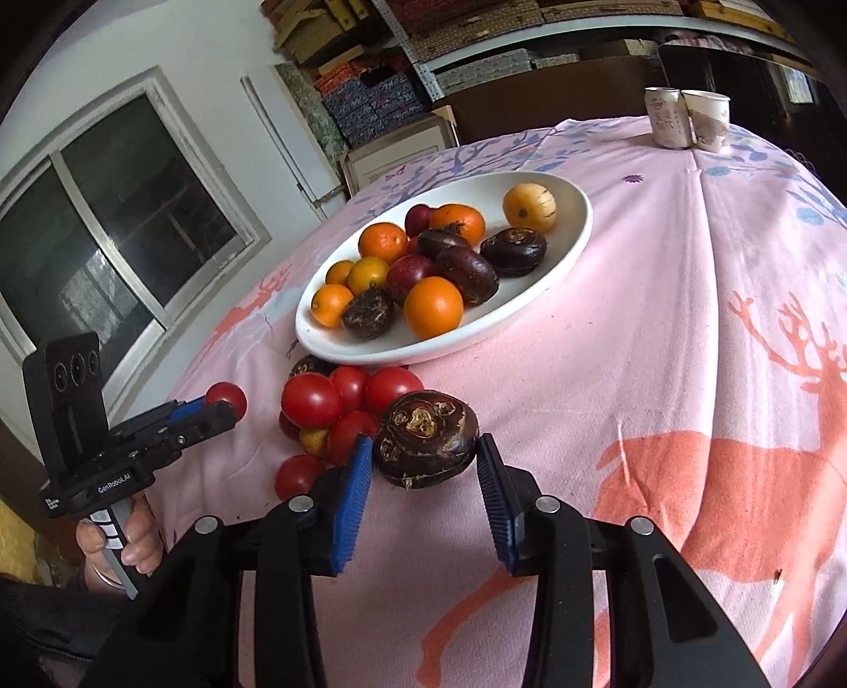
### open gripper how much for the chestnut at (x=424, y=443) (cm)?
3.8 cm

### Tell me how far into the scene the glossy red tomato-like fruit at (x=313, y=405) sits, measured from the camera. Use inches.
5.9 in

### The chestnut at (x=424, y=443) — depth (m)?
0.116 m

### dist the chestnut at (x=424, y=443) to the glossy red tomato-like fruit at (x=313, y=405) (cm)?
6.4 cm

